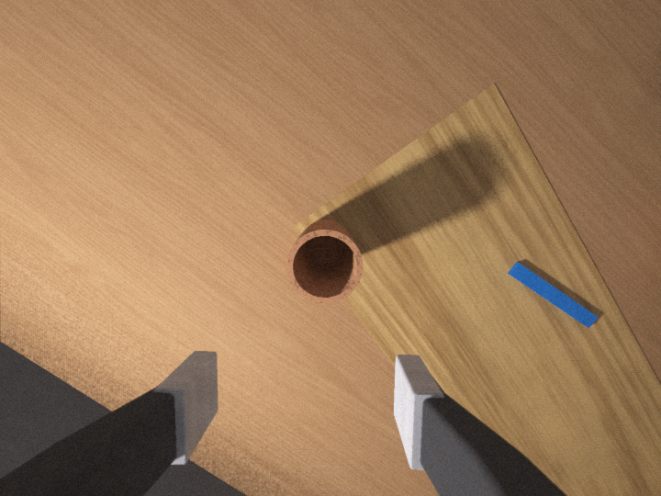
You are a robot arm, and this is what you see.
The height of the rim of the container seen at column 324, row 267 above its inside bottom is 7.5 cm.
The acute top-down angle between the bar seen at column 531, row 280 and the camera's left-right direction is 33 degrees.
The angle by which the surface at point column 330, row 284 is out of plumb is 2 degrees.
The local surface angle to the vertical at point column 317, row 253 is 90 degrees.
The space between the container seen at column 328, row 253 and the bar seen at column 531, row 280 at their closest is 14.8 cm.
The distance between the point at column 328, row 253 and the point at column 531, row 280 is 18.7 cm.
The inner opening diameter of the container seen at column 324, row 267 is 4.2 cm.
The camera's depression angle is 78 degrees.
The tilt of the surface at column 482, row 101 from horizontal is 0 degrees.
